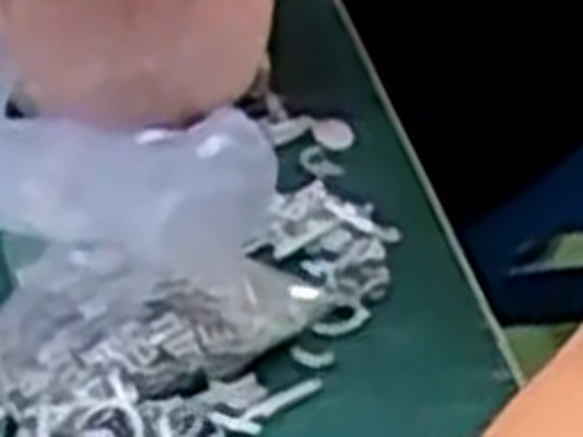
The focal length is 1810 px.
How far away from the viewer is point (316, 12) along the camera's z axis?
2.831ft

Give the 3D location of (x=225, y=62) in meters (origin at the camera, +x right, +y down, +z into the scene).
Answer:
(-0.026, -0.060, 0.703)

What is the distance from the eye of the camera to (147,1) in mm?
665

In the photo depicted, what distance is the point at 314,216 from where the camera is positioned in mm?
634

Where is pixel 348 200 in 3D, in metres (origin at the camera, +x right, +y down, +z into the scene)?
(0.020, -0.006, 0.644)

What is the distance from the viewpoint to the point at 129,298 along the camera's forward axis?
0.556 meters

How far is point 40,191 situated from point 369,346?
11.6 cm

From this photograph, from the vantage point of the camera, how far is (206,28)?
686 mm

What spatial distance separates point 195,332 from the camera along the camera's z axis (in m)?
0.554

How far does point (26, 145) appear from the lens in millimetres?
574

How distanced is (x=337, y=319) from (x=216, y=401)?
6.2 centimetres

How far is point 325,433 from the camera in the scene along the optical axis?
0.534m

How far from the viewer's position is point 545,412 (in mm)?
330

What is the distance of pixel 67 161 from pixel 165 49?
0.124m

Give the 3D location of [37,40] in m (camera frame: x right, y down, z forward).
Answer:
(-0.092, -0.064, 0.652)
